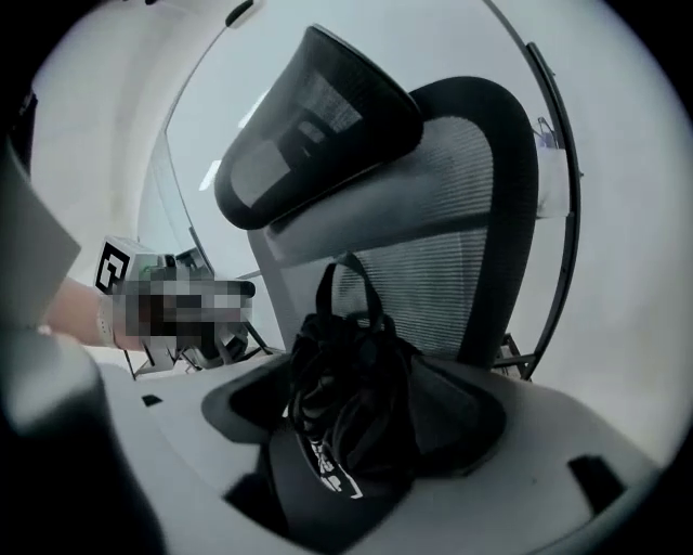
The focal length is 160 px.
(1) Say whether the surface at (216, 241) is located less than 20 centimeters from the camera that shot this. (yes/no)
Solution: no
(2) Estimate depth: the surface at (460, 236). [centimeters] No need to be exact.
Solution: 15 centimeters
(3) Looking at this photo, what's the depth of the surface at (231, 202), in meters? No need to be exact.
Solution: 0.26 meters
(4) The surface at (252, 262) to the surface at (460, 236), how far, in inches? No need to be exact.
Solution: 23 inches
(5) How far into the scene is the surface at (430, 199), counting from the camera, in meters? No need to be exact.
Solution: 0.16 meters
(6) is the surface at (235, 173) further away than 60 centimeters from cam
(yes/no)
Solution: no
